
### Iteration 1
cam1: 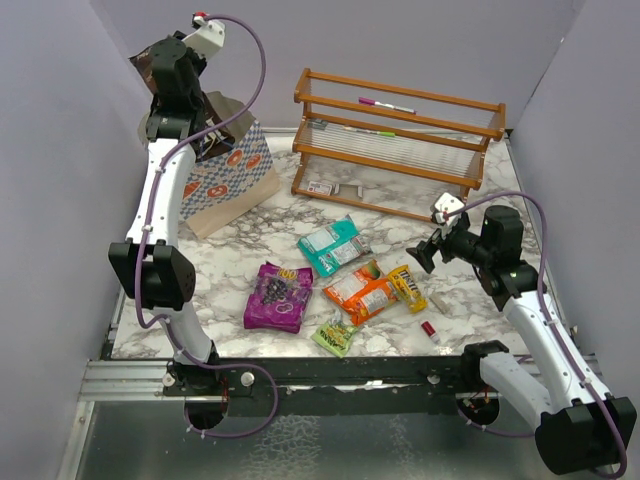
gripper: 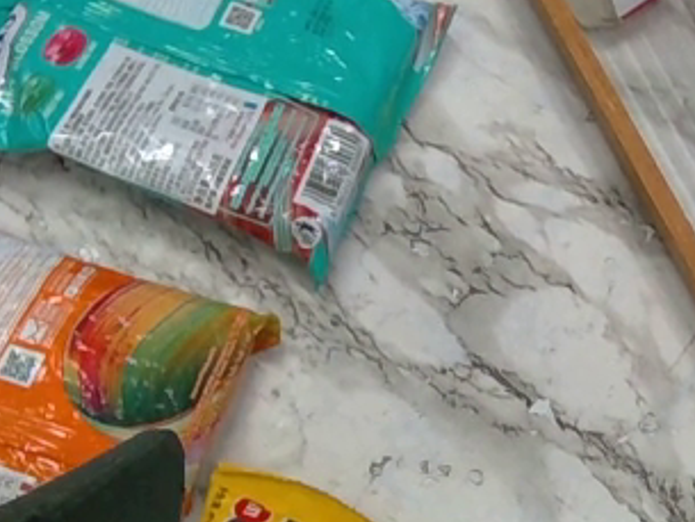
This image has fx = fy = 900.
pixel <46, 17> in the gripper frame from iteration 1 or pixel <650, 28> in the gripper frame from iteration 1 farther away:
Pixel <650, 28> in the gripper frame from iteration 1

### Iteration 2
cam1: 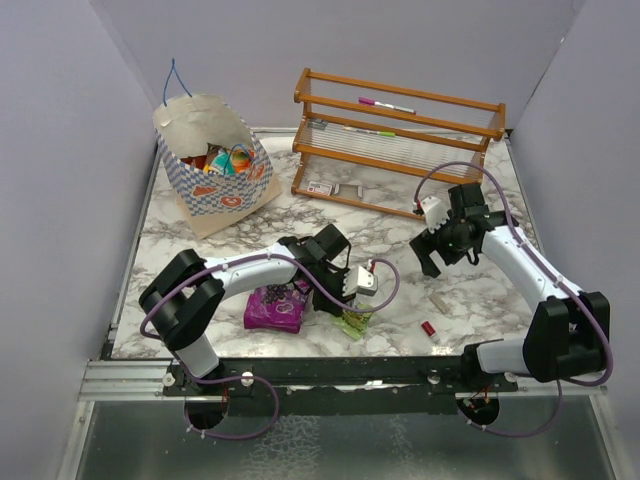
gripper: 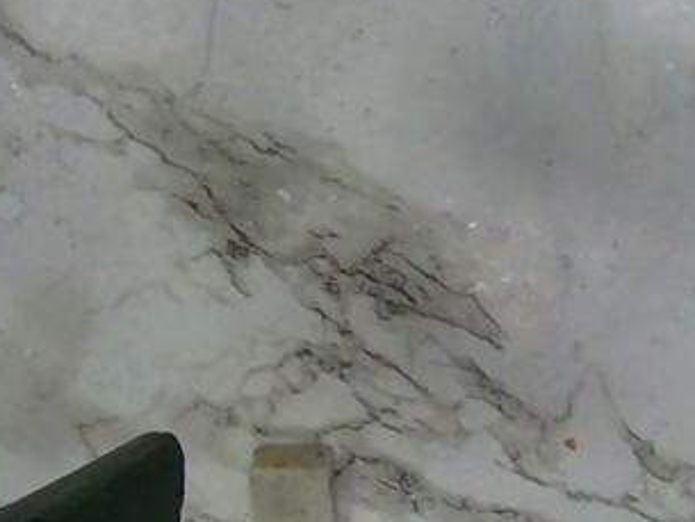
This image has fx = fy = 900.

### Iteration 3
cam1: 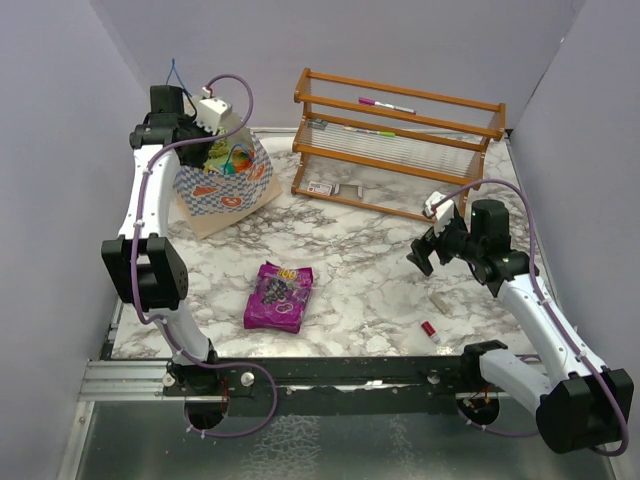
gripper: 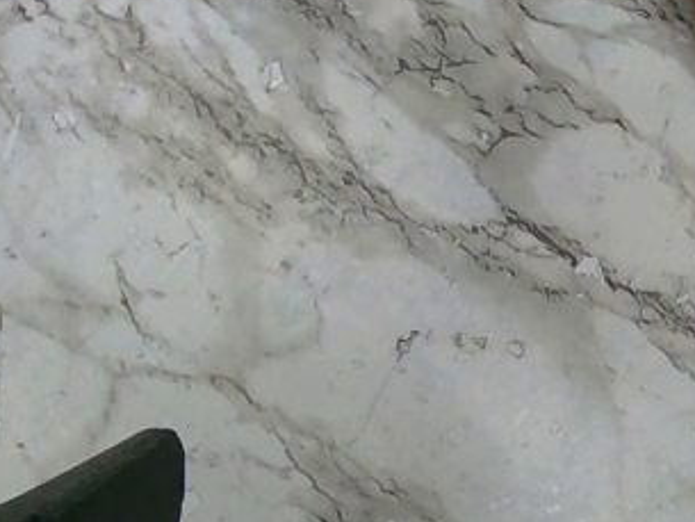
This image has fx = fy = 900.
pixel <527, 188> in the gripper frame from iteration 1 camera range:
0.37 metres
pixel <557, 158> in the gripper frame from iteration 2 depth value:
0.20 metres
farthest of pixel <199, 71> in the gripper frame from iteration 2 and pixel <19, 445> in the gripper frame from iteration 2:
Pixel <19, 445> in the gripper frame from iteration 2
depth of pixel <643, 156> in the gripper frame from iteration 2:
0.20 metres
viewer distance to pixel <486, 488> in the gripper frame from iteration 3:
0.28 metres
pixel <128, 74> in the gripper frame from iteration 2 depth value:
0.20 metres
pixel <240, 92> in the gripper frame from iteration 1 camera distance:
0.34 metres
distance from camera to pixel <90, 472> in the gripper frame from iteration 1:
0.12 metres
